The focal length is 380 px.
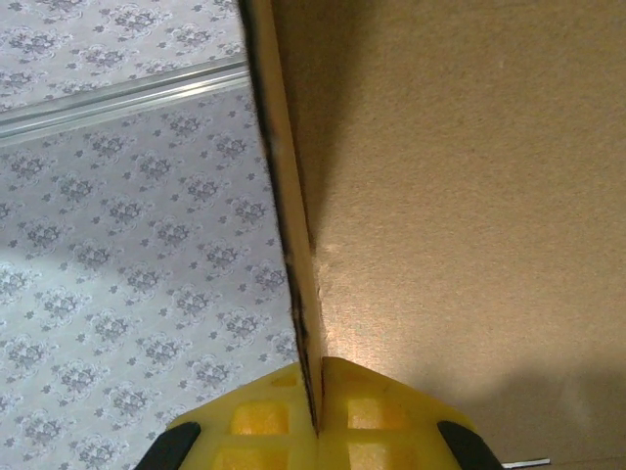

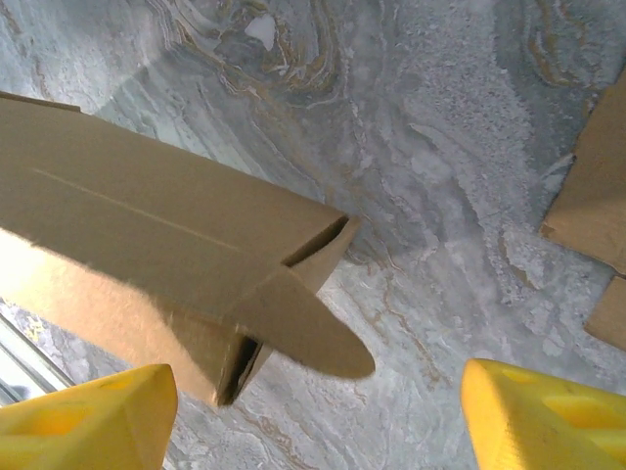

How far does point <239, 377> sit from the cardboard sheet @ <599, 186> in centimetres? roughly 20.8 centimetres
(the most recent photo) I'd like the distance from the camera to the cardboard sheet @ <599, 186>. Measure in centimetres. roughly 20.2 centimetres
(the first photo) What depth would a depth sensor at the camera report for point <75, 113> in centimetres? roughly 61.5 centimetres
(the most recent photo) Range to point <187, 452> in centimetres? roughly 27.8 centimetres
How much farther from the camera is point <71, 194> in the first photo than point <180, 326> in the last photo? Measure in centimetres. 52.0 centimetres
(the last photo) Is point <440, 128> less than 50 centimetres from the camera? yep
